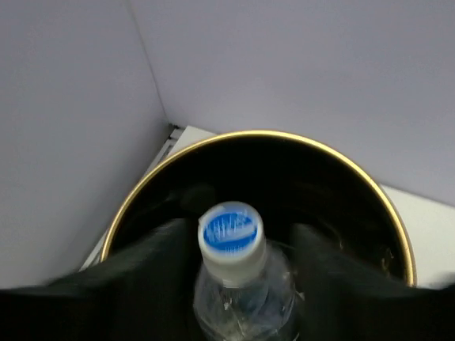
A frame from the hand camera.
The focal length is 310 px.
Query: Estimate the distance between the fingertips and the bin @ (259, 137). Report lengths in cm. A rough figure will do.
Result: It's 14 centimeters.
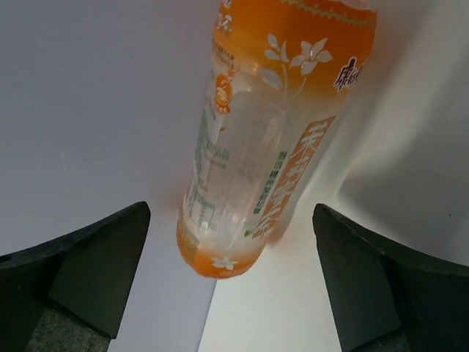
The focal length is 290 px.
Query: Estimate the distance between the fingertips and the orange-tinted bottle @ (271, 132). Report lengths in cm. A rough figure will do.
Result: It's 5 centimeters.
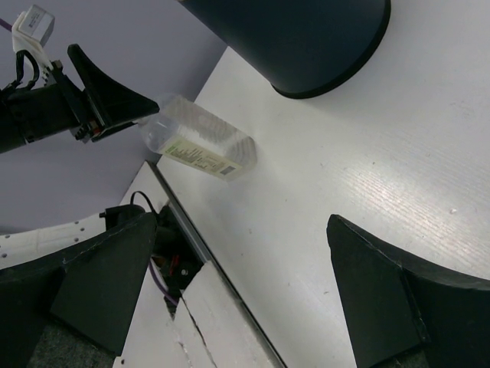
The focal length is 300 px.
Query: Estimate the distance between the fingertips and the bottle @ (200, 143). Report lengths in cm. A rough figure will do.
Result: It's 33 centimeters.
